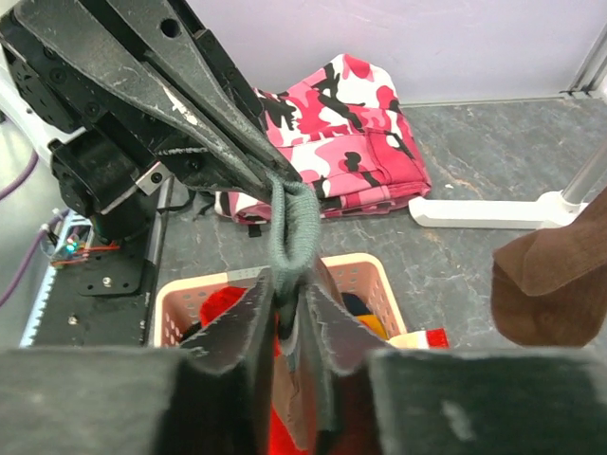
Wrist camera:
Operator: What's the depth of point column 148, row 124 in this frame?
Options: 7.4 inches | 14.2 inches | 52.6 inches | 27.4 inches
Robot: 7.4 inches
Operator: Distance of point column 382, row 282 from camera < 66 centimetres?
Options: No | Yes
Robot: Yes
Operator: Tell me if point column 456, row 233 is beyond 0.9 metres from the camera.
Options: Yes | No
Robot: No
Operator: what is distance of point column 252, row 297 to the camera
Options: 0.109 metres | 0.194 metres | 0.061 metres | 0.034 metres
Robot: 0.109 metres
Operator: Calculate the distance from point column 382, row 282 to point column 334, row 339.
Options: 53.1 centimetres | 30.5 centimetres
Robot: 30.5 centimetres
